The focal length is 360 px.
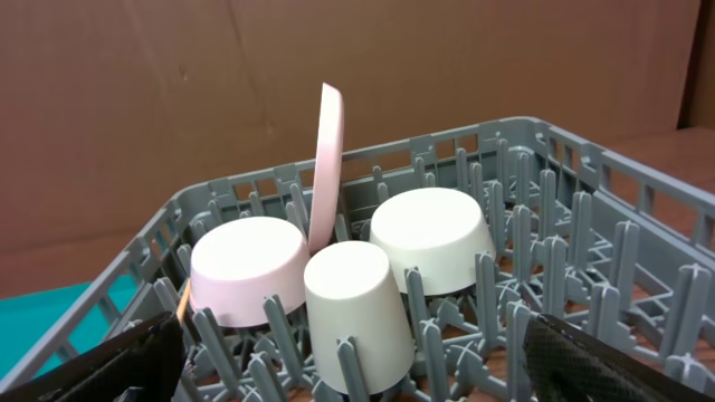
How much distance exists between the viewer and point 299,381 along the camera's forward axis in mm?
282

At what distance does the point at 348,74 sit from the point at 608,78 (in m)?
0.396

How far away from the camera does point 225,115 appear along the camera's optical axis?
57.6cm

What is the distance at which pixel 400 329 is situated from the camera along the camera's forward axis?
237 mm

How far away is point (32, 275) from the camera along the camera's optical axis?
0.580m

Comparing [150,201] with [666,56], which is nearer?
[666,56]

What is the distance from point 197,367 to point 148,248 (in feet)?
0.476

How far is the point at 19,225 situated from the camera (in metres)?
0.669

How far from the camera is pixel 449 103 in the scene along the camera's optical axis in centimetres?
56.5

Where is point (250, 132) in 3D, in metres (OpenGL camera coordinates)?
(-0.167, 0.109, -0.588)

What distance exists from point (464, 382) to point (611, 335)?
0.098 m

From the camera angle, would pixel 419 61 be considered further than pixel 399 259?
Yes

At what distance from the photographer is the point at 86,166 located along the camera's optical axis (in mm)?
617

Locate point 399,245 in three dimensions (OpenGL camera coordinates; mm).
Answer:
(36, -36, -290)

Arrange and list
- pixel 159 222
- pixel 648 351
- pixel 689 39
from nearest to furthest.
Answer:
pixel 648 351 → pixel 159 222 → pixel 689 39

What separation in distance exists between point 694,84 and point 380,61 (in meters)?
0.485

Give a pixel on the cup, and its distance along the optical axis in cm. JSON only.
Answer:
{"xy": [352, 302], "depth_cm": 21.2}

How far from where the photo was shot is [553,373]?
0.082 meters
